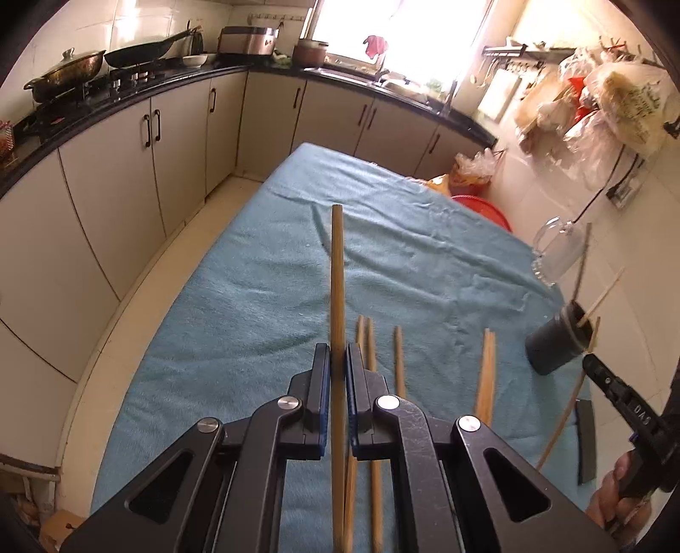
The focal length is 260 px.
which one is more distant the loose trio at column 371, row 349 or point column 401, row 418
loose trio at column 371, row 349
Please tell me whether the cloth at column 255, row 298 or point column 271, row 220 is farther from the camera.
point column 271, row 220
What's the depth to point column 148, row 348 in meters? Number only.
0.179
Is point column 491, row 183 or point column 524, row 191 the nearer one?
point column 524, row 191
